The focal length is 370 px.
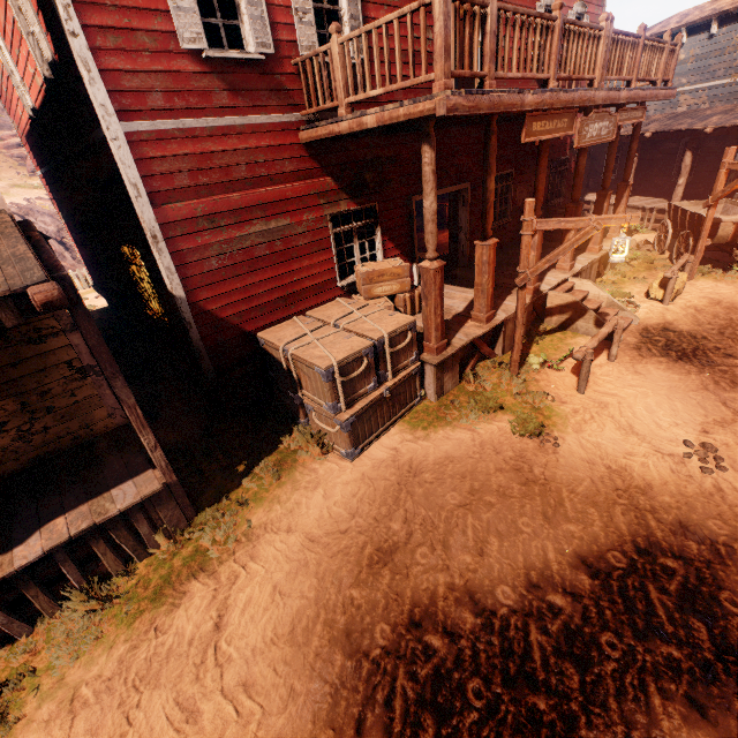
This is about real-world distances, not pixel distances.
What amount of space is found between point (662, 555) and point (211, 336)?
725 centimetres

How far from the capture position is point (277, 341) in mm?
6203

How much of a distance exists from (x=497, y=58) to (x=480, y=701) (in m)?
7.55

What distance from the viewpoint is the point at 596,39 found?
668 centimetres

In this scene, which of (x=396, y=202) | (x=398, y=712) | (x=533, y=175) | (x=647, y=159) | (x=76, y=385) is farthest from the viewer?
(x=647, y=159)

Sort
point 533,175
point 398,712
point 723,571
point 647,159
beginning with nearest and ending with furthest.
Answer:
1. point 398,712
2. point 723,571
3. point 533,175
4. point 647,159

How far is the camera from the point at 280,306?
747cm

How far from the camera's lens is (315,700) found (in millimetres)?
3482

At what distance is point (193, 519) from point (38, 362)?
3.03 meters

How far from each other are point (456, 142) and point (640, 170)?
13.9 m

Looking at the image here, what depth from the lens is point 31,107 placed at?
809cm

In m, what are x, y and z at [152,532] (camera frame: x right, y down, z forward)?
(-2.88, 2.17, 4.92)

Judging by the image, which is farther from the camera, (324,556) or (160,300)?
(160,300)

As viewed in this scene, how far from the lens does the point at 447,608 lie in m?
4.03

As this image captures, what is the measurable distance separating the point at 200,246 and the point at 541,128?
600cm

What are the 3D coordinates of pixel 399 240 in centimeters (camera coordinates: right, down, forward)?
(76, -320, 917)

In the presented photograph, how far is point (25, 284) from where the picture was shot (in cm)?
310

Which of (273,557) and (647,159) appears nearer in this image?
(273,557)

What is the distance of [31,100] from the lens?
25.9 ft

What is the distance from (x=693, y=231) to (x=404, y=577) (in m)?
13.4

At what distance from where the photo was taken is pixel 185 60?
5242 millimetres

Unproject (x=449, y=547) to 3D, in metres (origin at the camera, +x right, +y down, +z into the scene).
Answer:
(1.01, 2.24, 4.63)
